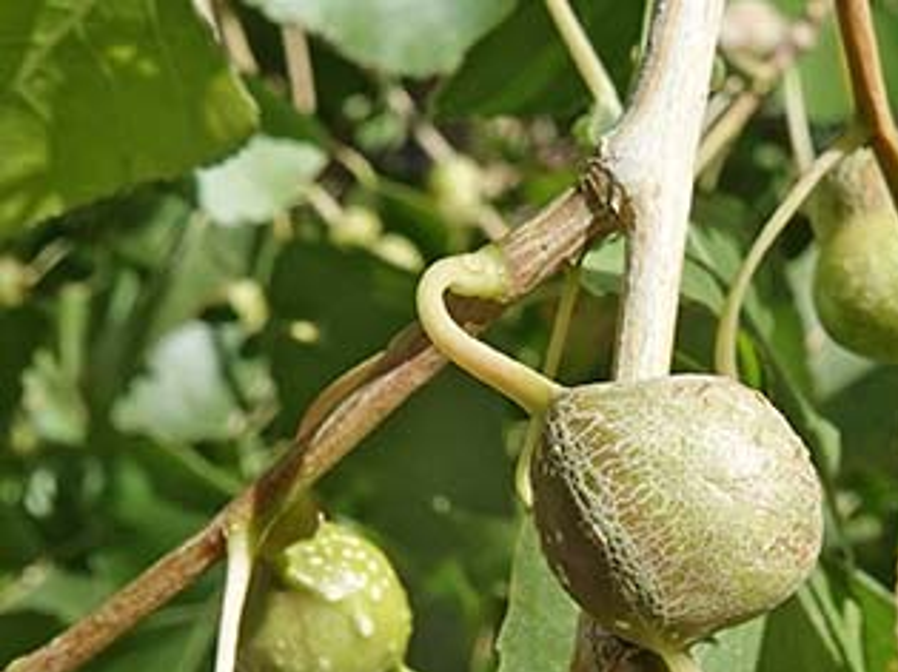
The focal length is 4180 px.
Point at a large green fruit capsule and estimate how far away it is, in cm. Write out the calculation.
Pixel: (674, 505)
Opposite edges: (534, 457), (816, 553)
Size in the image = √((816 − 534)² + (553 − 457)²) = 298 px
Physical size ≈ 1.7 cm
Distance from the camera = focal length × physical size / size in the image = 4180 × 1.7 / 298 = 23.8 cm
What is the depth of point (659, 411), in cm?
23.9
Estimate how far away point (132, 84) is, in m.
0.34
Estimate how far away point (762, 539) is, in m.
0.24
